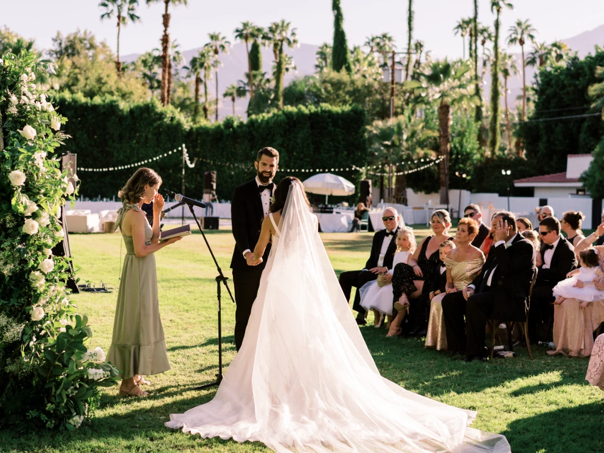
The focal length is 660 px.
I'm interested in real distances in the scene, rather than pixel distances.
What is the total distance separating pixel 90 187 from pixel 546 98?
31878 millimetres

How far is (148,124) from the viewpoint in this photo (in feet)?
117

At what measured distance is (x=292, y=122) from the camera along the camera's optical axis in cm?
3624

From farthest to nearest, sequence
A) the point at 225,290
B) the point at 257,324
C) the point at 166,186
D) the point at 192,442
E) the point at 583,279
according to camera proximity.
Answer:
the point at 166,186 > the point at 225,290 > the point at 583,279 > the point at 257,324 > the point at 192,442

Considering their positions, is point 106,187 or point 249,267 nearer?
point 249,267

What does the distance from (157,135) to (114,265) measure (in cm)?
2276

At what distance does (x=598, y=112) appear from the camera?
4229cm

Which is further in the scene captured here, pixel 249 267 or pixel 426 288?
pixel 426 288

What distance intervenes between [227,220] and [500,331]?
2476cm

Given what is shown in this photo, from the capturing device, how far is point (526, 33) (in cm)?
6752

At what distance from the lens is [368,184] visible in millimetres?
30223

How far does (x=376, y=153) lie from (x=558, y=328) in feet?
118

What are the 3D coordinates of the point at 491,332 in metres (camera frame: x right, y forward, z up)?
(2.02, 7.07, -1.13)

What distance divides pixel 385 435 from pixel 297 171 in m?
32.0

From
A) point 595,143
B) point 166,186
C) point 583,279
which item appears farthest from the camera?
point 595,143

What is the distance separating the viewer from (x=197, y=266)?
582 inches

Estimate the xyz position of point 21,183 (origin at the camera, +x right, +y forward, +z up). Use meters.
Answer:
(-1.77, 4.15, 0.27)

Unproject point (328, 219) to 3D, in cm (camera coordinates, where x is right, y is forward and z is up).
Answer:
(110, 2797, 28)

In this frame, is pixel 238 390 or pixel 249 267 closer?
pixel 238 390

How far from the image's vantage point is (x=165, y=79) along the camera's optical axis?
3818 centimetres

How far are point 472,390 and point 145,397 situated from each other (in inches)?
110

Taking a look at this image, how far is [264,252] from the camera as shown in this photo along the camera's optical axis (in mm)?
6221

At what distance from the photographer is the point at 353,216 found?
2927 centimetres
